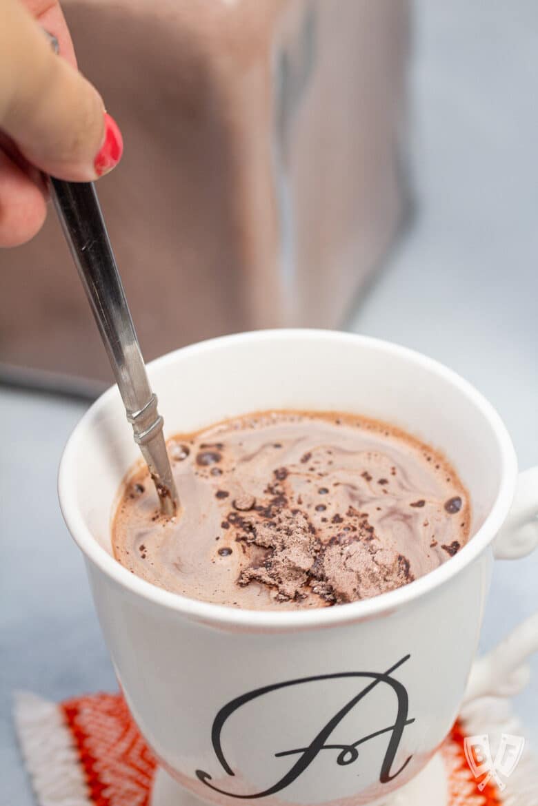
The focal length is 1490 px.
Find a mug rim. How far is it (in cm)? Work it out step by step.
Position in the image: (294, 615)
Endpoints: (67, 528), (516, 477)
Size in pixels = √((516 − 67)² + (528 − 477)²) = 452 px
Physical size ≈ 9.1 cm
Distance from the camera = focal length × physical size / size in pixels = 1490 × 9.1 / 452 = 30.0 cm
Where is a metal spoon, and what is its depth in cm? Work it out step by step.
Position in the image: (115, 319)
Endpoints: (43, 29), (172, 512)
Size in pixels = √((172 − 43)² + (512 − 29)²) = 500 px
Physical size ≈ 10.5 cm
Distance from the camera = focal length × physical size / size in pixels = 1490 × 10.5 / 500 = 31.3 cm
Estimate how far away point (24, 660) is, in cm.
41.9
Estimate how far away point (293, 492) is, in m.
0.357
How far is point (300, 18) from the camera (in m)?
0.430
